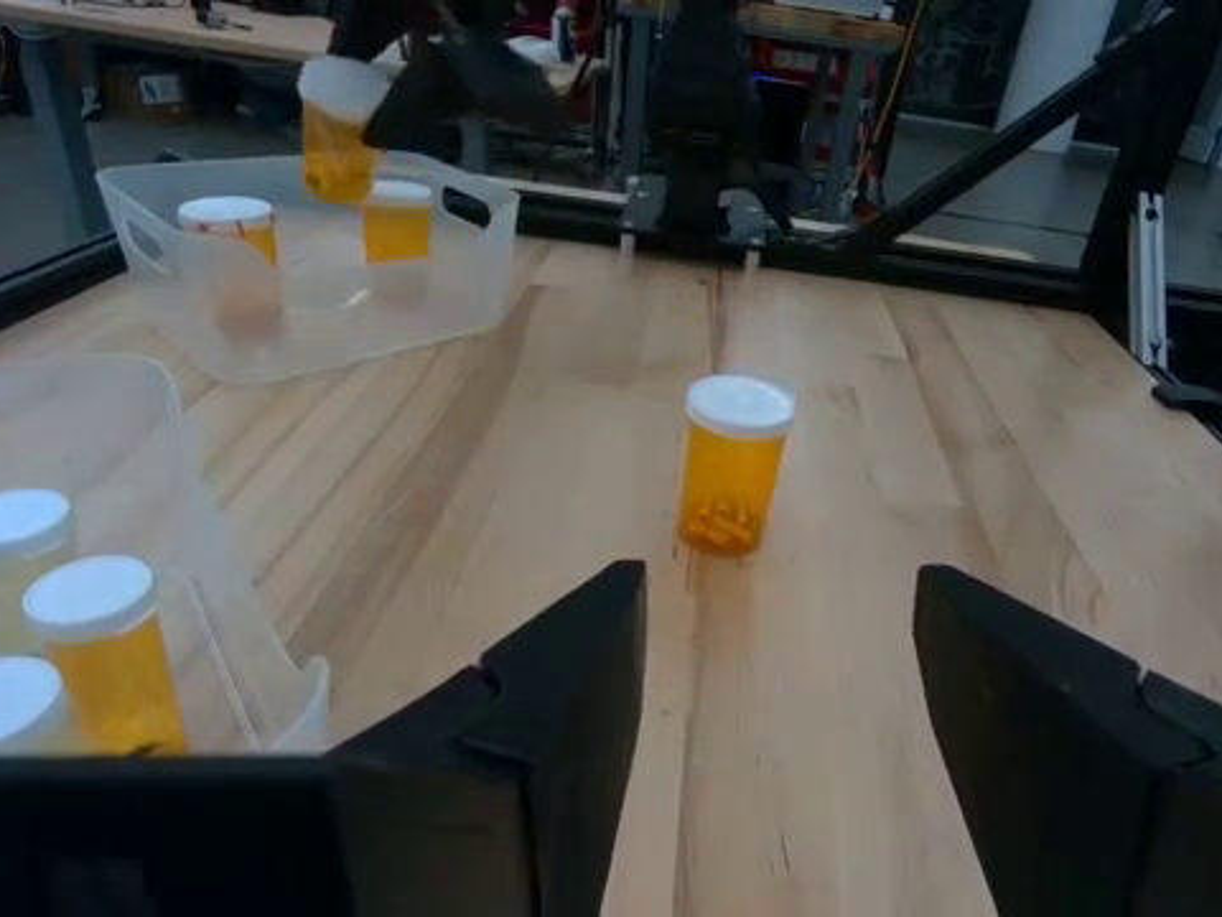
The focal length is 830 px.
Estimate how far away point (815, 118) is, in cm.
251.8
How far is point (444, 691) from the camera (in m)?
0.07
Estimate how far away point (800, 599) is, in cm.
33.8
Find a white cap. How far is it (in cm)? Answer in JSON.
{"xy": [739, 406], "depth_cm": 33.3}
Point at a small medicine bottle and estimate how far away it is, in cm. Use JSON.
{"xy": [8, 531], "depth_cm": 21.5}
